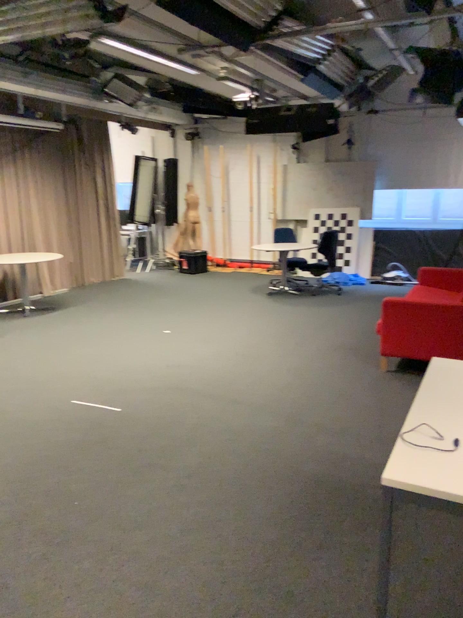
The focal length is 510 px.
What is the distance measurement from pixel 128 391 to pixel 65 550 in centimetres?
183

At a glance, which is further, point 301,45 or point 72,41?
point 301,45

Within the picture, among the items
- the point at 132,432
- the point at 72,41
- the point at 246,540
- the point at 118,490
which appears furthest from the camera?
the point at 72,41

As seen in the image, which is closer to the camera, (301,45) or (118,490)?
(118,490)

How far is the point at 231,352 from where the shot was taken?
495 centimetres

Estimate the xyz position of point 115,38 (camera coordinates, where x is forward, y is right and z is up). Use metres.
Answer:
(4.08, -0.92, 2.10)

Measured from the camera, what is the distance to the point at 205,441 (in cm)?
318

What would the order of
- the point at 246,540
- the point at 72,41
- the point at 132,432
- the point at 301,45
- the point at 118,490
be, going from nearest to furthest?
the point at 246,540 → the point at 118,490 → the point at 132,432 → the point at 72,41 → the point at 301,45

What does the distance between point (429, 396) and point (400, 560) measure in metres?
0.73

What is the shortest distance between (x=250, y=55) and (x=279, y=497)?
148 inches

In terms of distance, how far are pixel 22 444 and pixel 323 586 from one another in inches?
79.9

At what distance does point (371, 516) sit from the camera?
2449 mm

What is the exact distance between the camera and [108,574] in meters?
2.08

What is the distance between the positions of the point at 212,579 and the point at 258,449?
1.09 metres

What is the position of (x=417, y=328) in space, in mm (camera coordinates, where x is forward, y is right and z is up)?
(4223, 1542, -216)

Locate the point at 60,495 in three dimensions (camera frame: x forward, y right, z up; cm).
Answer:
(262, -87, -99)

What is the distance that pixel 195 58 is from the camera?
15.8 ft

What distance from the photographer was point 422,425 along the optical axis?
1.73 m

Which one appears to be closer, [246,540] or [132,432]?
[246,540]

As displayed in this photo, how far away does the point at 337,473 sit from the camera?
2.81m

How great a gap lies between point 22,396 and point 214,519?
2.16m

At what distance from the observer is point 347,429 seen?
130 inches

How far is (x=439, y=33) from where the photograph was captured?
407 cm
